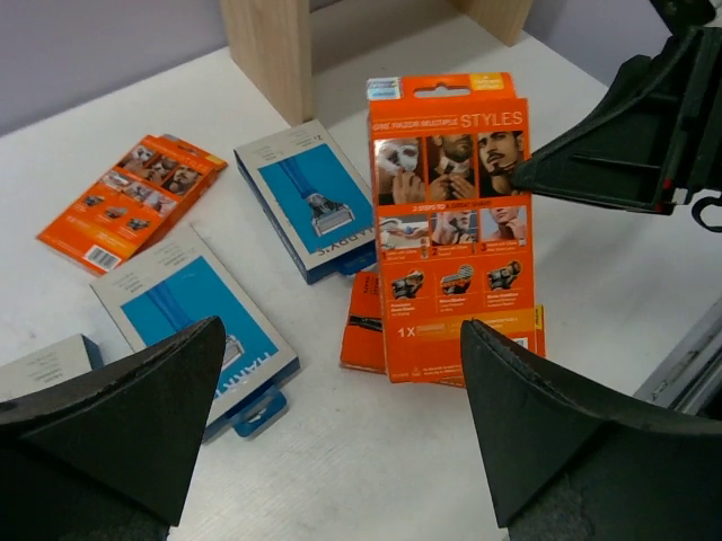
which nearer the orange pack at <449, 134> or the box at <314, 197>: the orange pack
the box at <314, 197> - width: 11 cm
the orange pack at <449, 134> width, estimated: 10 cm
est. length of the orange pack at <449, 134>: 16 cm
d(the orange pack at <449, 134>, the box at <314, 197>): 25 cm
